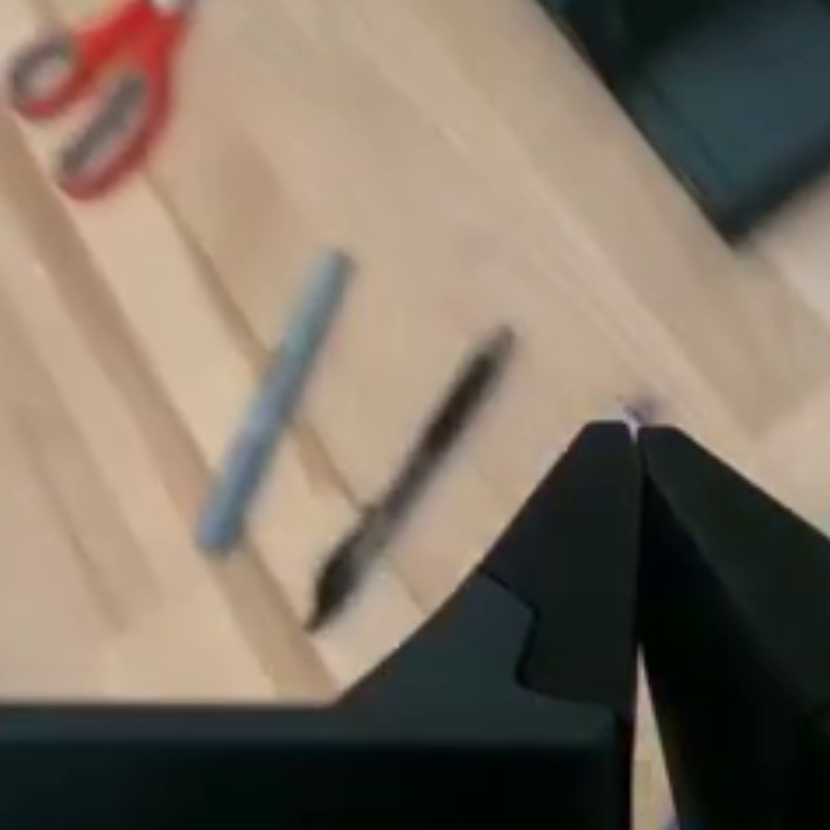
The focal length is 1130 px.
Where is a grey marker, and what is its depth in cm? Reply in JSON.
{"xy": [274, 404], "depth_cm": 46.9}
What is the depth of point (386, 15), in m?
0.498
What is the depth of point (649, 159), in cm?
44.7
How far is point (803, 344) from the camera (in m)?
0.413
